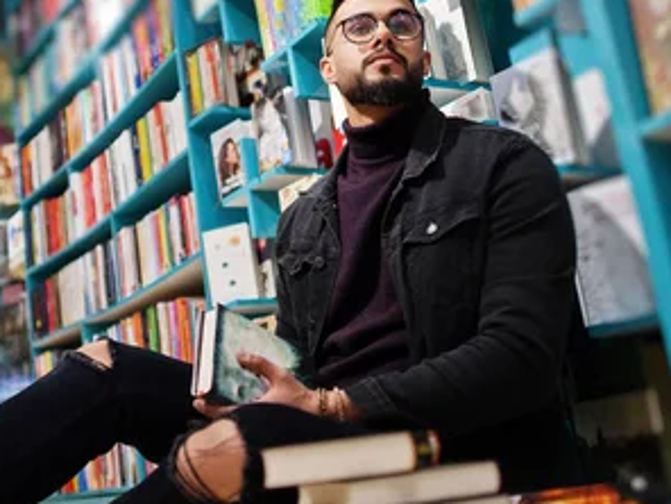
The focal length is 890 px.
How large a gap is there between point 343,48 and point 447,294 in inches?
17.7

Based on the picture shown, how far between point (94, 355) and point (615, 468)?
0.75 meters

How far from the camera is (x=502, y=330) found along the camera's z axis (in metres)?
1.09

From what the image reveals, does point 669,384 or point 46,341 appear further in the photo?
point 46,341

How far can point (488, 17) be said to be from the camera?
1.56 m

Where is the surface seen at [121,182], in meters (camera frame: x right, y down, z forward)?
(-0.72, -0.23, 2.92)

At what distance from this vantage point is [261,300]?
225cm

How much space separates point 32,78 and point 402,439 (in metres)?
3.44

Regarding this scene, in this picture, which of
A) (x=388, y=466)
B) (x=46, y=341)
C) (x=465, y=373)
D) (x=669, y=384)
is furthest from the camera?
(x=46, y=341)

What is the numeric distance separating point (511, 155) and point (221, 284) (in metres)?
1.27

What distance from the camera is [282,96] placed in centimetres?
199

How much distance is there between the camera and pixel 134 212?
2.89 metres

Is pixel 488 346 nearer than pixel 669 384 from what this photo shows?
Yes

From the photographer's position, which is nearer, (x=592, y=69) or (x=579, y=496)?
(x=579, y=496)

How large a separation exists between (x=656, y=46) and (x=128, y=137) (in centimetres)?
188

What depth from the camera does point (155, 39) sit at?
273 cm

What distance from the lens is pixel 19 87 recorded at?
150 inches

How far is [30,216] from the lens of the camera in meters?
3.03

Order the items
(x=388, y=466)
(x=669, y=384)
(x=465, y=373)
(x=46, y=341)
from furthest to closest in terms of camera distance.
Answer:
(x=46, y=341) > (x=669, y=384) > (x=465, y=373) > (x=388, y=466)

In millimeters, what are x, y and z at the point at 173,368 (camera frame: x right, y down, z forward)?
(-253, 182, 1381)

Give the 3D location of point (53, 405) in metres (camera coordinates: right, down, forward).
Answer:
(-0.40, 0.22, 1.24)

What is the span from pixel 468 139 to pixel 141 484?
645 millimetres

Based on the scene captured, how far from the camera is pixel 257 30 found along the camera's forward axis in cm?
214
